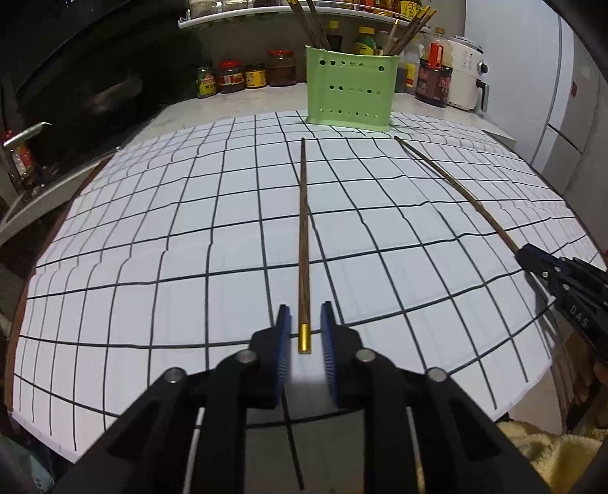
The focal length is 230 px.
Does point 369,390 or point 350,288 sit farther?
point 350,288

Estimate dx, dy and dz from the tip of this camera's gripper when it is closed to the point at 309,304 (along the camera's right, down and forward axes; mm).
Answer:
(4, -6, 6)

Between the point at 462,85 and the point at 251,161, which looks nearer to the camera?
the point at 251,161

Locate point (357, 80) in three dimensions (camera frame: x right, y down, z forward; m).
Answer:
(0.080, -0.258, 0.267)

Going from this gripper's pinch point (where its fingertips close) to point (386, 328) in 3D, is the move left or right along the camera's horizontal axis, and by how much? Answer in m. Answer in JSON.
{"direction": "right", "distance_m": 0.048}

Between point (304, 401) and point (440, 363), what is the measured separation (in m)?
0.080

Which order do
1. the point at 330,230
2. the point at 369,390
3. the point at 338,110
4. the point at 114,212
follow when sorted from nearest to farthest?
the point at 369,390, the point at 330,230, the point at 114,212, the point at 338,110

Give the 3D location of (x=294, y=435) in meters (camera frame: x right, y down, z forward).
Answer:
(-0.004, 0.087, 0.089)

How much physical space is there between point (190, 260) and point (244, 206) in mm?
68

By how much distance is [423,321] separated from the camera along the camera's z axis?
12.7cm

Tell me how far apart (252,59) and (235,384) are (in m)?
0.877

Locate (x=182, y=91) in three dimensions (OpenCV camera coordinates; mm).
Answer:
(-424, -580, 589)

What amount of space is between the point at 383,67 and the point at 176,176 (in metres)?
0.320

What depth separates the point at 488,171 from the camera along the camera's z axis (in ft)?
0.868

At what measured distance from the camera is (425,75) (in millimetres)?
496

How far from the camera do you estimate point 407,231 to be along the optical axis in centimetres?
17.5

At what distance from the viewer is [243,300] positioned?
13.8 cm

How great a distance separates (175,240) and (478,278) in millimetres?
243

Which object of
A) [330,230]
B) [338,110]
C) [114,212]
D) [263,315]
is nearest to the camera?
[263,315]

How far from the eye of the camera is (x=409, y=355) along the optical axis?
0.115 metres

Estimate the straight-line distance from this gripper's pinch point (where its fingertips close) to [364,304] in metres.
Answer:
0.038

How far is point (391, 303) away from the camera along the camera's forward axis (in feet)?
0.448

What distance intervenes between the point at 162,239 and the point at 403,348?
0.637 feet

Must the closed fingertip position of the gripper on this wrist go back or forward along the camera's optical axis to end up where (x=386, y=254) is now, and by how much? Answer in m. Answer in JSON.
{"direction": "forward", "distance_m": 0.030}

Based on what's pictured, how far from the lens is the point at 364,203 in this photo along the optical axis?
198 mm

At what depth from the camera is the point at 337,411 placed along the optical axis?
9.8cm

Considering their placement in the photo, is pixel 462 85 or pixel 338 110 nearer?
pixel 338 110
